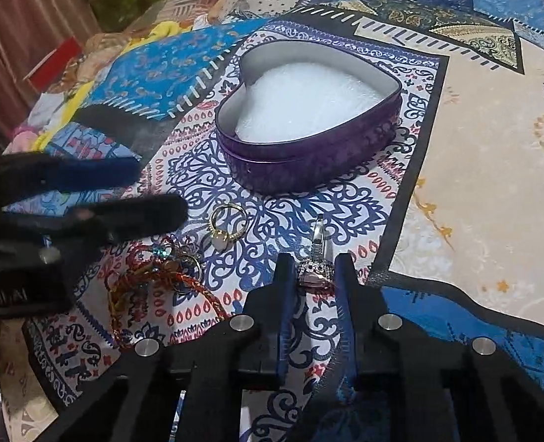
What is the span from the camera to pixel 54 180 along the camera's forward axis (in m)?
0.135

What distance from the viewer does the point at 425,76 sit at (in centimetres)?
18.6

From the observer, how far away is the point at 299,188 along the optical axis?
152 millimetres

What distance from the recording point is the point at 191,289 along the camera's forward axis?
0.137 m

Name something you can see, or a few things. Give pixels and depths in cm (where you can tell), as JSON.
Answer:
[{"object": "gold ring", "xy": [227, 225]}, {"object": "pale stone", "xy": [316, 269], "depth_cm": 12.1}, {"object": "patchwork bedspread", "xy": [517, 157], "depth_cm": 14.2}]

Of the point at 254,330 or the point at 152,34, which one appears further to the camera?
the point at 152,34

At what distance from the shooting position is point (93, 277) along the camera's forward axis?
0.158 m

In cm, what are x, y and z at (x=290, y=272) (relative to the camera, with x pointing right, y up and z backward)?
(0.7, -1.9, -11.1)

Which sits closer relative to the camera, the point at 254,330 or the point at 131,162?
the point at 254,330

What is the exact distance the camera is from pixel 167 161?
0.200 meters

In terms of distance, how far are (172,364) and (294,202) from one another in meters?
0.100

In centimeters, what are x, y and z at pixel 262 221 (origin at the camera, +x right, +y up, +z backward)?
(-0.5, 0.0, -14.9)

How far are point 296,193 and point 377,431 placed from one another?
0.376 feet

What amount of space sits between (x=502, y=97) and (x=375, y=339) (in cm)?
21.1

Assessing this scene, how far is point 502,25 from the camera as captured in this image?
13.52 inches

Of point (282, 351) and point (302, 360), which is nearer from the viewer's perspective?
point (282, 351)

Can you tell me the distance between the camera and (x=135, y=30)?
934 mm

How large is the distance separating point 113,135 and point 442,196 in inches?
8.96
